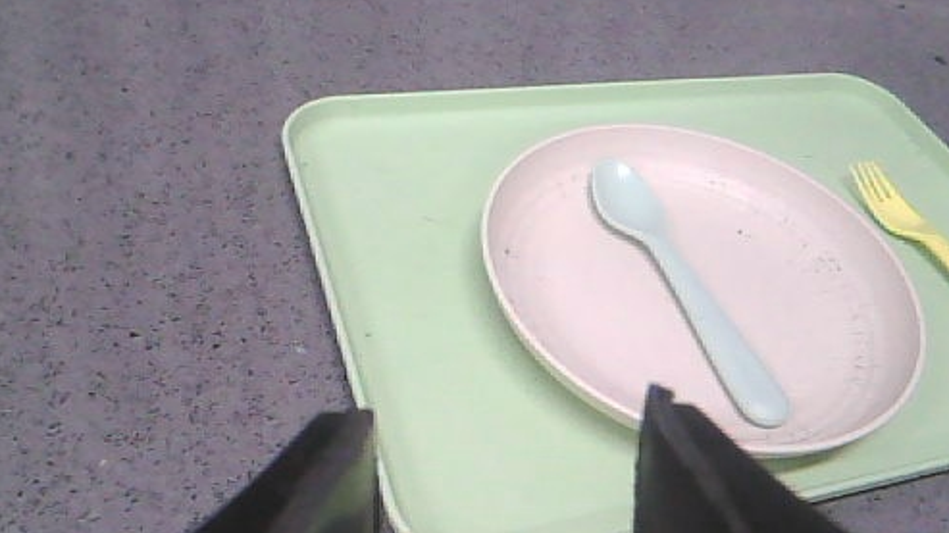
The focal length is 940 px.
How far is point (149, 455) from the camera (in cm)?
33.2
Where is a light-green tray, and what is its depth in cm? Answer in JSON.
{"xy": [507, 478], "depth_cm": 34.9}
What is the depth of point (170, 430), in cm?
34.0
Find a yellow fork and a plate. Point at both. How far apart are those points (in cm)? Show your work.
Yellow fork: pixel (896, 214), depth: about 50.9 cm
Plate: pixel (805, 276), depth: about 45.6 cm
Difference across the image: about 7.2 cm
Depth difference = 50.9 - 45.6 = 5.3 cm
Distance = sqrt(difference across the image^2 + depth difference^2) = sqrt(7.2^2 + 5.3^2) = 8.9 cm
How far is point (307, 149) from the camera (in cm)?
46.4
